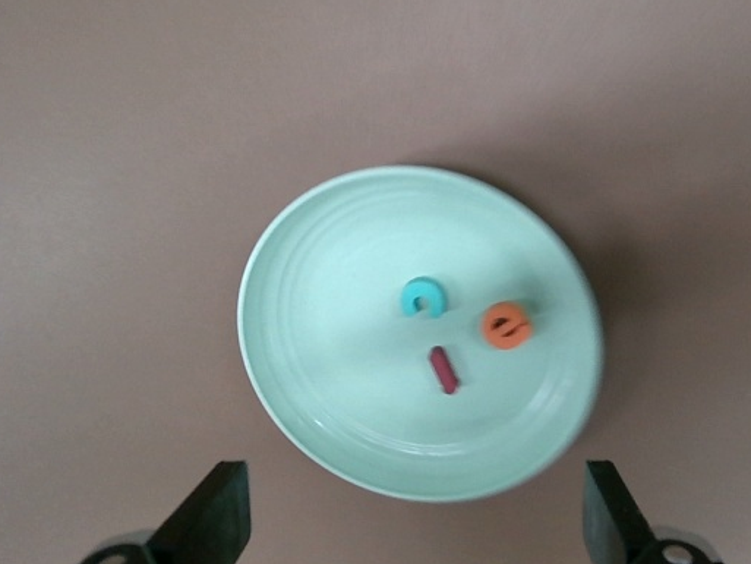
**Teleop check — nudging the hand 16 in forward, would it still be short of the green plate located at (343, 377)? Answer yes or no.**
No

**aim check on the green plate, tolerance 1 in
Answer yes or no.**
No

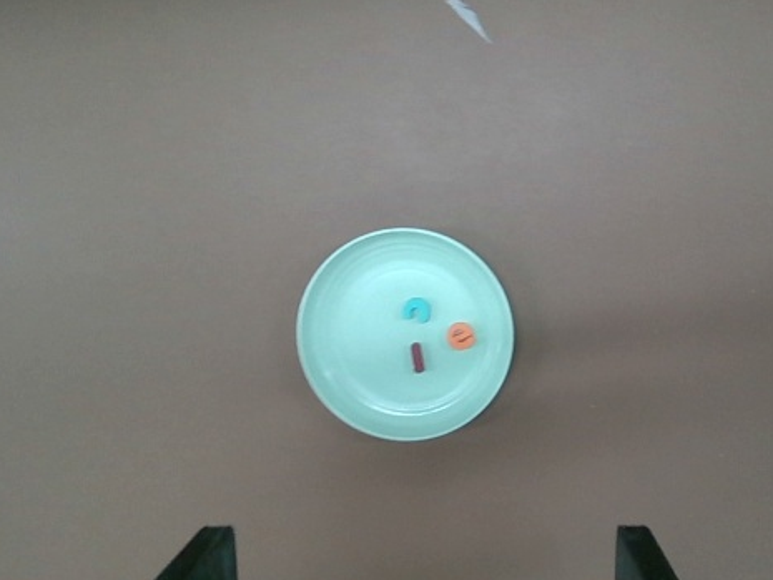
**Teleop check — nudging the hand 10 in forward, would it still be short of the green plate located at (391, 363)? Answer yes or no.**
Yes

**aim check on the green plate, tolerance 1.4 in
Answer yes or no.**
No

